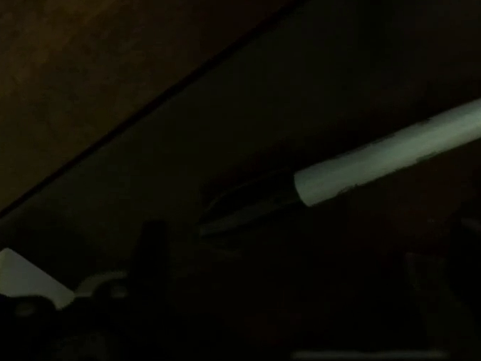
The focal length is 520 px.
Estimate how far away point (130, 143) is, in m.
0.23
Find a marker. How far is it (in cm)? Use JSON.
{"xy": [375, 162], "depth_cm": 20.7}
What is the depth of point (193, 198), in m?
0.25
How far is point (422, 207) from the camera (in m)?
0.24
